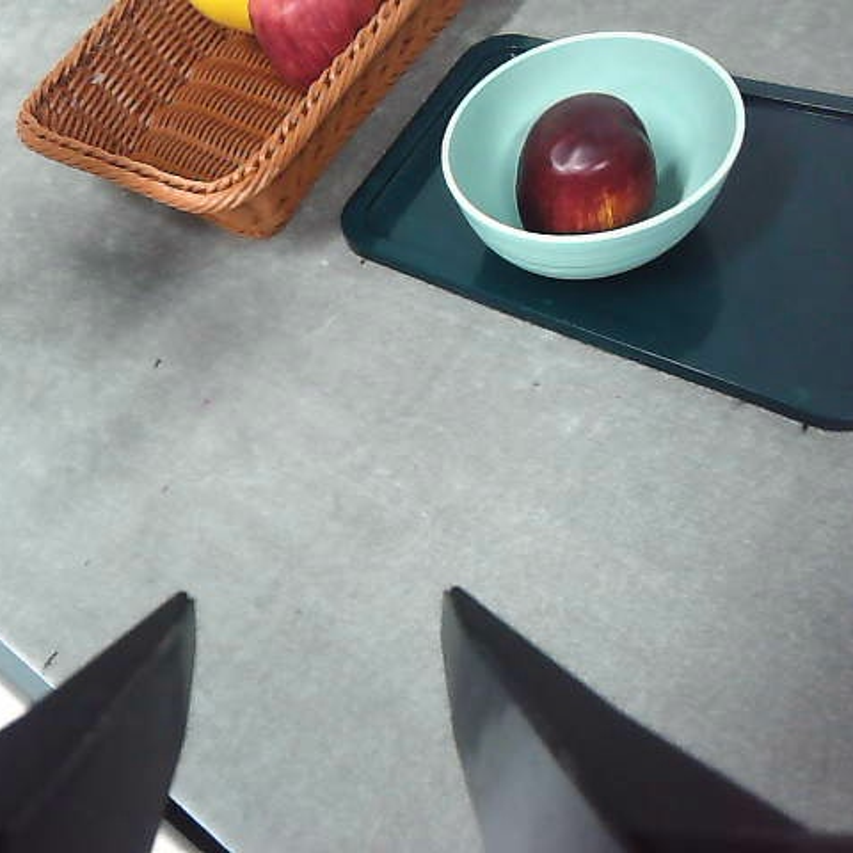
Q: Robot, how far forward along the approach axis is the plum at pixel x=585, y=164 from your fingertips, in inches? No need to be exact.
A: 9in more.
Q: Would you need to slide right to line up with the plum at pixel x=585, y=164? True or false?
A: True.
